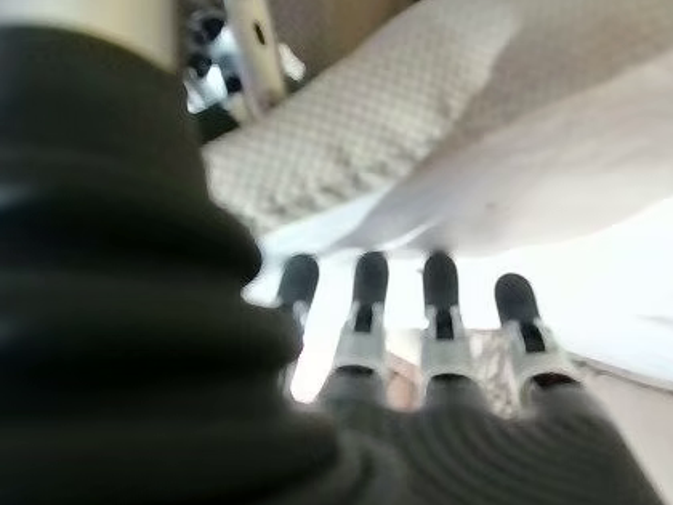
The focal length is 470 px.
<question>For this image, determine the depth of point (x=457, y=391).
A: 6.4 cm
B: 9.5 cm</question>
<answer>B: 9.5 cm</answer>
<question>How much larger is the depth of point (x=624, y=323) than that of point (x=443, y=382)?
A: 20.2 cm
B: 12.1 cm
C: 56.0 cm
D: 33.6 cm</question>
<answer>C: 56.0 cm</answer>
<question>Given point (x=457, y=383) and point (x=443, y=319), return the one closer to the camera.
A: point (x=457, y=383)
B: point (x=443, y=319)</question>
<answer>A: point (x=457, y=383)</answer>
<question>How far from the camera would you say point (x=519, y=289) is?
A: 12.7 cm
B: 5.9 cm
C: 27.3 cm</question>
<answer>A: 12.7 cm</answer>
